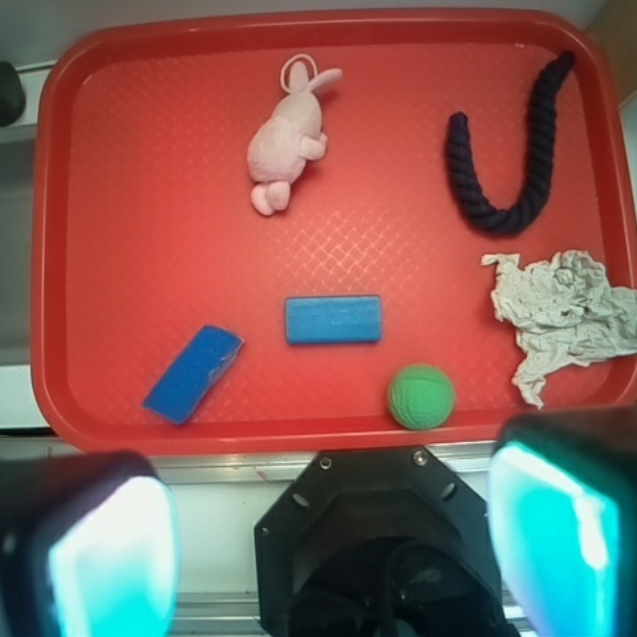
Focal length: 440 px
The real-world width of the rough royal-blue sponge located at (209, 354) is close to 27 millimetres.
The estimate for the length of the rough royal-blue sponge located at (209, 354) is 66 millimetres.
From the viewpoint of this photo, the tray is 295 millimetres away.
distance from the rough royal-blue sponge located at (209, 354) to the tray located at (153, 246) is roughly 90 millimetres
